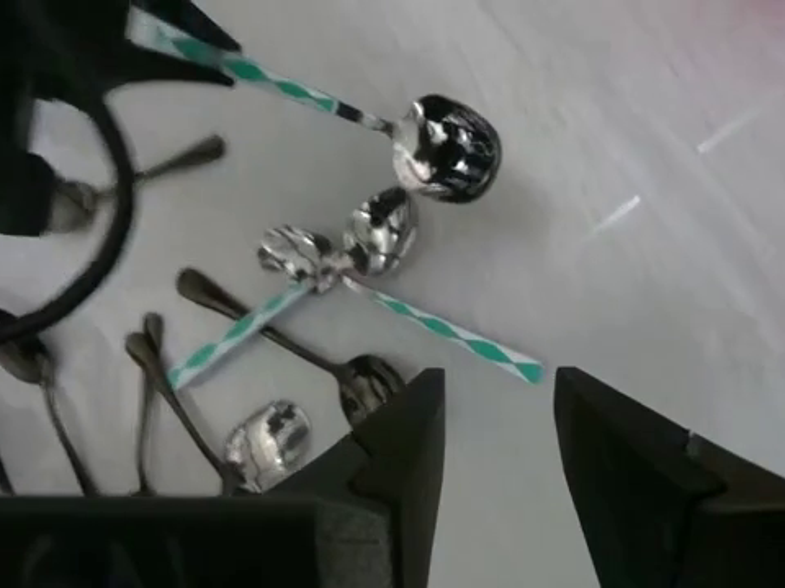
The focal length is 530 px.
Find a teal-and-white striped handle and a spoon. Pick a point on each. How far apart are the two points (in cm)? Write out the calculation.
Teal-and-white striped handle: at (515, 361), depth ≈ 26.7 cm
Spoon: at (370, 381), depth ≈ 27.6 cm
Difference in the image plane ≈ 7.6 cm
Depth difference = 27.6 - 26.7 = 0.9 cm
Straight-line distance = √(difference in the image plane² + depth difference²) = √(7.6² + 0.9²) = 7.7 cm
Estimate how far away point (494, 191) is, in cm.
27.7
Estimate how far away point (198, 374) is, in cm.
34.2
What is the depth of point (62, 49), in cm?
18.9
